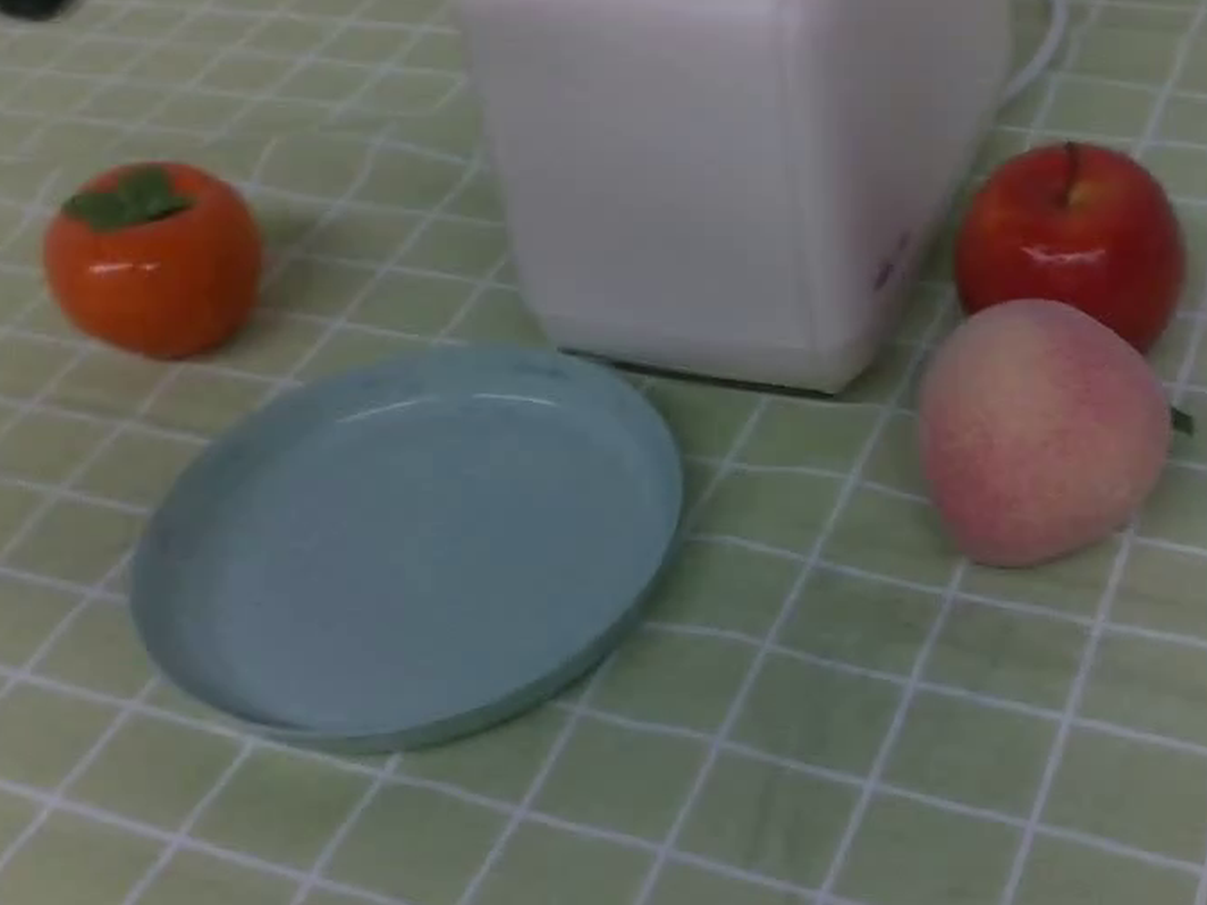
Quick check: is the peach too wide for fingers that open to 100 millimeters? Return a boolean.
false
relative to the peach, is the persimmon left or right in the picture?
left
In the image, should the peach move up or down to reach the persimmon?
up
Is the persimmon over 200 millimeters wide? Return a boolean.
false
